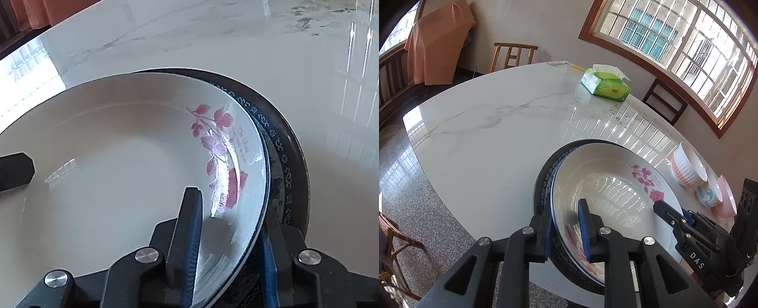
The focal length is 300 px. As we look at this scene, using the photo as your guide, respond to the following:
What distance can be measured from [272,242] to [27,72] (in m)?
0.384

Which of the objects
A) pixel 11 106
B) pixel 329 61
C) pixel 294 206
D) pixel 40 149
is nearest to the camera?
pixel 294 206

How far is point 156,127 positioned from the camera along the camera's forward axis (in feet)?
0.586

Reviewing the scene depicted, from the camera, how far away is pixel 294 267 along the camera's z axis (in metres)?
0.075

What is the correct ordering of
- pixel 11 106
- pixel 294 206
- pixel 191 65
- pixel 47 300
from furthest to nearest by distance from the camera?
pixel 11 106 → pixel 191 65 → pixel 294 206 → pixel 47 300

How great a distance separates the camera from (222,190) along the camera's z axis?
0.142 metres

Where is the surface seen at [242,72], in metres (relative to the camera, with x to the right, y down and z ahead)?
(0.043, -0.067, 0.237)

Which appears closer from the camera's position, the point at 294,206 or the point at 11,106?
the point at 294,206

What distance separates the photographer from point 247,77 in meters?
0.231

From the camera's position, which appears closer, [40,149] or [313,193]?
[313,193]

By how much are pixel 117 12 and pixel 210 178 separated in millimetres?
365

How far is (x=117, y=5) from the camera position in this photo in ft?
1.420

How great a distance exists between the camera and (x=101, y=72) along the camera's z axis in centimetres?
29.1

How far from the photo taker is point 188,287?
7.6 cm

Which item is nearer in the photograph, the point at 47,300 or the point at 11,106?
the point at 47,300

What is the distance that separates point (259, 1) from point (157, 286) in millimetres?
348

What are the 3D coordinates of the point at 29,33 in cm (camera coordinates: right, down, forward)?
(-121.4, -83.6, 185.6)

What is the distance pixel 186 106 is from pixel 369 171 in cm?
11.5

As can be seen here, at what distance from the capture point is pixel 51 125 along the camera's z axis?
186 millimetres

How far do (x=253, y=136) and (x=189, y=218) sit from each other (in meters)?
0.052

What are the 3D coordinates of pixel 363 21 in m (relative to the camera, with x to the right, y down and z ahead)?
(0.183, -0.139, 0.255)

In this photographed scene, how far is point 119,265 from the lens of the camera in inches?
3.08

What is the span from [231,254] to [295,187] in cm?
4.2
